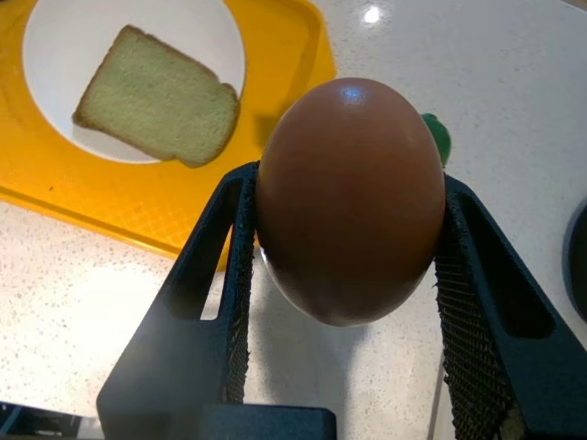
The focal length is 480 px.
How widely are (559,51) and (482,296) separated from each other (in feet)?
2.03

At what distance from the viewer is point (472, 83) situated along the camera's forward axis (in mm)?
551

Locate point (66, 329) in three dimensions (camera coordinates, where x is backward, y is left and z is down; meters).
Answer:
(-0.448, 0.213, 0.103)

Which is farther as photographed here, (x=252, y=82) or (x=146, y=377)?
(x=252, y=82)

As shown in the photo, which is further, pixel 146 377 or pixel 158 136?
pixel 158 136

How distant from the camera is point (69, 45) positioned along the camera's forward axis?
440 mm

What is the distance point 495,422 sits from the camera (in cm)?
7.7

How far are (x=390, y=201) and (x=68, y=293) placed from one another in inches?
16.79

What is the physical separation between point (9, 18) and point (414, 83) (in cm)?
41.6

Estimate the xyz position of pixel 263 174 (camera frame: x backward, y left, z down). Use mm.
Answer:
(-110, 7, -10)

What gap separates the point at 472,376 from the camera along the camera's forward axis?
0.09m

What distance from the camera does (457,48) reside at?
54.8cm

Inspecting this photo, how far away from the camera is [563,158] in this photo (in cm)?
58.0

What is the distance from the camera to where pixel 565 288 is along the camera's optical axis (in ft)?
1.90

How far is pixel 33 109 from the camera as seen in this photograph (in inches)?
17.44

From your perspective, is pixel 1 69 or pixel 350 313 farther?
pixel 1 69

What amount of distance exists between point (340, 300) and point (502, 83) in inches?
21.40

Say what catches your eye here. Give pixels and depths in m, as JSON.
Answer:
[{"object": "brown egg", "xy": [351, 200], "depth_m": 0.097}]
